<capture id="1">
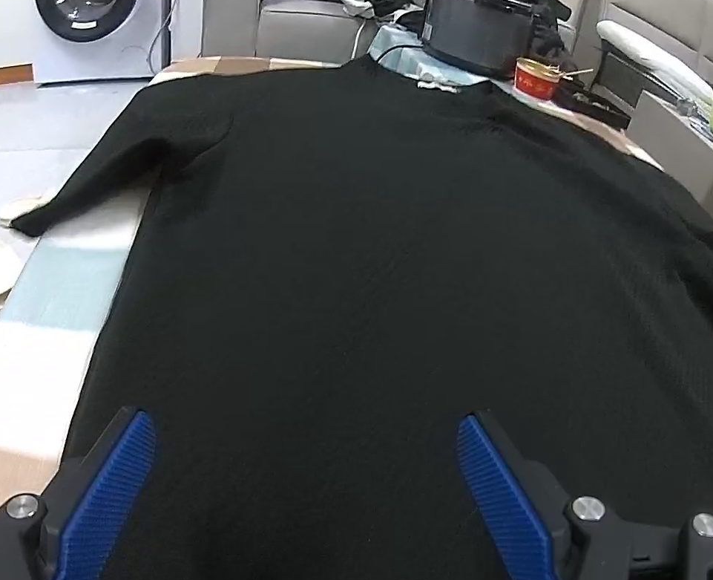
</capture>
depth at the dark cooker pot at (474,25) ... 1.153 metres
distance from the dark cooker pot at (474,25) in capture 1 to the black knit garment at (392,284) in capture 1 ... 1.190 metres
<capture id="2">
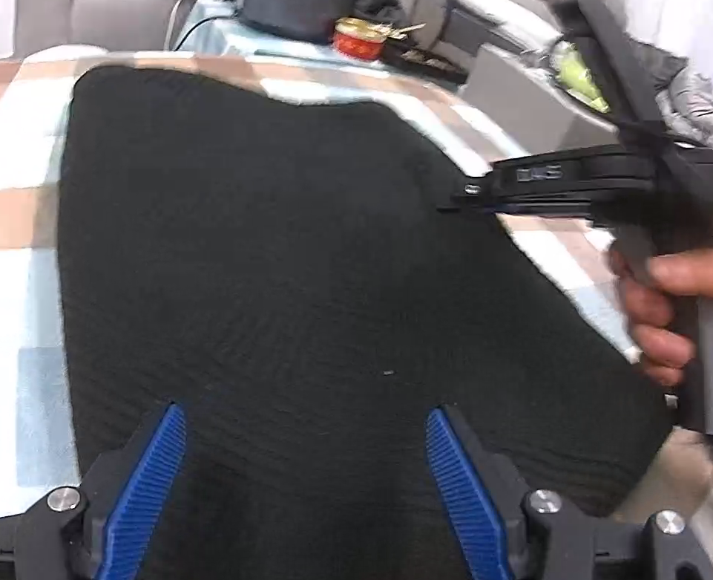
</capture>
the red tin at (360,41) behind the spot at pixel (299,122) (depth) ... 0.705 metres
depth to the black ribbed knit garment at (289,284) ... 0.236 metres
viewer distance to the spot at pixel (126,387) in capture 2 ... 0.163 metres
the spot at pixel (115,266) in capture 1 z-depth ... 0.280 metres
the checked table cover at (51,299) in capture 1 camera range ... 0.241 metres
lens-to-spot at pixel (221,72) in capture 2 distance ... 0.484 metres
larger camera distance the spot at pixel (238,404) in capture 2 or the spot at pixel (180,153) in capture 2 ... the spot at pixel (180,153) in capture 2
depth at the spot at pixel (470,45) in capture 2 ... 2.629 metres
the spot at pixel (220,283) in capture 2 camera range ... 0.221 metres
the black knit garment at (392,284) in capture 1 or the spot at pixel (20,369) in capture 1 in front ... the spot at pixel (20,369) in capture 1
